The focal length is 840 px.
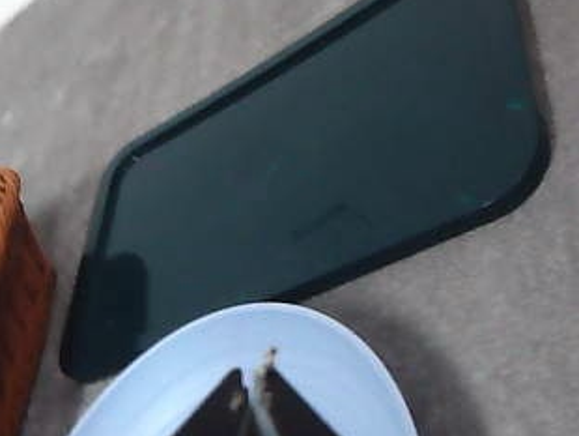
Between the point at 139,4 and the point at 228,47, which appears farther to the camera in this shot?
the point at 139,4

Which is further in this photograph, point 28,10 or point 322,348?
point 28,10

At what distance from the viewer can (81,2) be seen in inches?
29.15

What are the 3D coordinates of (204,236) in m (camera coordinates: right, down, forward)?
(-0.041, 0.009, 0.405)

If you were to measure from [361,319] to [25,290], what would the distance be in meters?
0.21

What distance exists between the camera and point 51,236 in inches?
20.89

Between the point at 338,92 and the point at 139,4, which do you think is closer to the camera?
the point at 338,92

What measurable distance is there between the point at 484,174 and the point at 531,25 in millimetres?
76

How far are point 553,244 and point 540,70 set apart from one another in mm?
80

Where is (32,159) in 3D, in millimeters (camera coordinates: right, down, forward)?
(-192, -43, 621)

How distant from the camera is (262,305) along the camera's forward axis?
1.031 ft

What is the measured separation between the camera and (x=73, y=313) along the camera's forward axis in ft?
1.47

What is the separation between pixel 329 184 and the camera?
14.35 inches

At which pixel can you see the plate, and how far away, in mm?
[340, 380], 285 mm

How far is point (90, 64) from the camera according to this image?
646mm

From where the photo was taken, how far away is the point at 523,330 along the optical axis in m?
0.27

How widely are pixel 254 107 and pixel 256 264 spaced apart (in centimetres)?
10.8

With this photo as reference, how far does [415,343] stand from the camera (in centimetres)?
29.6
